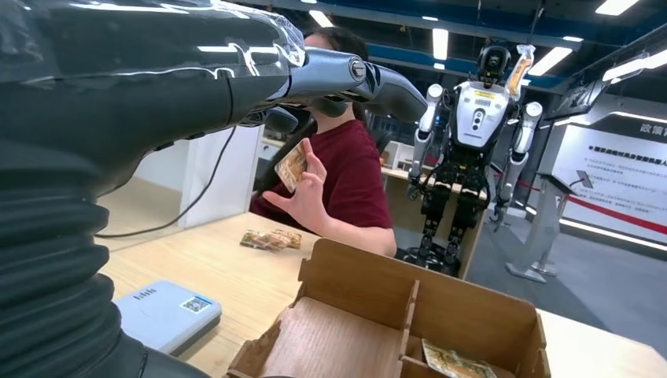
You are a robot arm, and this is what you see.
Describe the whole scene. A black robot arm reaches across the view above a light wooden table, which holds an open brown box with compartments, some small packets and a pale device with a QR code sticker. A person in a dark red shirt sits at the table holding a packet, with their face mostly hidden by the robot arm. Behind them, a black and white humanoid robot stands in an indoor space with bright ceiling lights and a large sign with Chinese text on the right.
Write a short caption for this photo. Person and robots at a packet-sorting table
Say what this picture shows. A person in a dark red shirt holds up a small packet at a light wooden table with a divided brown box on it, while a humanoid robot stands in the background and a black robot arm fills the left side.
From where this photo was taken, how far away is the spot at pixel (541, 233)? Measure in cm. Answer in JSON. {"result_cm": 310.1}
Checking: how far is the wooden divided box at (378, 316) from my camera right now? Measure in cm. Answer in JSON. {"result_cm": 30.6}
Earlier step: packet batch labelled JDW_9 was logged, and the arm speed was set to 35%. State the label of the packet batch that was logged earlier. The packet batch was labelled JDW_9.
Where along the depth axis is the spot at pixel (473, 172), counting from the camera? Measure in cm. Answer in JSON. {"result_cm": 210.6}
